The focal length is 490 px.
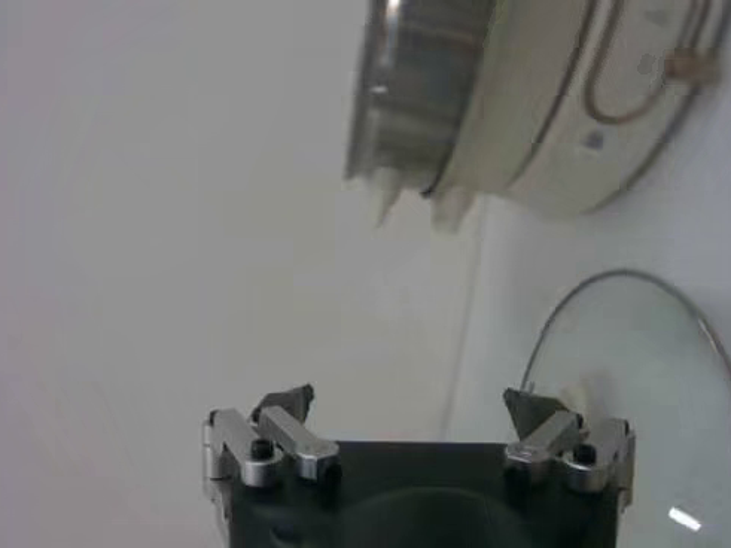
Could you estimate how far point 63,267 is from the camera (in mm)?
753

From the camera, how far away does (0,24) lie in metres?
0.72

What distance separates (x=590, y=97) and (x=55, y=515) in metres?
0.91

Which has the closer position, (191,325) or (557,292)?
(557,292)

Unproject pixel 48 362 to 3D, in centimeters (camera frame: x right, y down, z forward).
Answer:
(-47.8, 13.4, 75.8)

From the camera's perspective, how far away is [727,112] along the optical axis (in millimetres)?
297

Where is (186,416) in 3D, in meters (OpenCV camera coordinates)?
(-0.274, 0.218, 0.763)

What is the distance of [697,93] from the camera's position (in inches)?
12.76

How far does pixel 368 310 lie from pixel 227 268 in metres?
0.23

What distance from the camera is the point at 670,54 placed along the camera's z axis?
0.959ft

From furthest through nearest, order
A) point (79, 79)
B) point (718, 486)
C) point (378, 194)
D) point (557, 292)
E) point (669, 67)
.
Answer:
point (79, 79) > point (557, 292) > point (378, 194) > point (669, 67) > point (718, 486)

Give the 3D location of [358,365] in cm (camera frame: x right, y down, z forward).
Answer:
(-1.1, 14.3, 76.4)

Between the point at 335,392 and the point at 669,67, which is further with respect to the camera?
the point at 335,392

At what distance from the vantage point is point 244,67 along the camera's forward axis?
74.7cm

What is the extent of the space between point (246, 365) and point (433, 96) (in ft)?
1.86

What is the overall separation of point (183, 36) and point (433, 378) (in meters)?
0.64

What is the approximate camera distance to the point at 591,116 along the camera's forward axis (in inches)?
12.44

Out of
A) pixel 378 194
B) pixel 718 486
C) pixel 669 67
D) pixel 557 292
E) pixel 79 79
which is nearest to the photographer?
pixel 718 486

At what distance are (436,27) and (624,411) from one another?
0.29m

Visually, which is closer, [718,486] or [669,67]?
[718,486]

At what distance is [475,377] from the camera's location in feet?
2.20

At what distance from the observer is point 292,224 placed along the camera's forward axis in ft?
2.48

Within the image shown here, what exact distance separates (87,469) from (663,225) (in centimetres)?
83.8
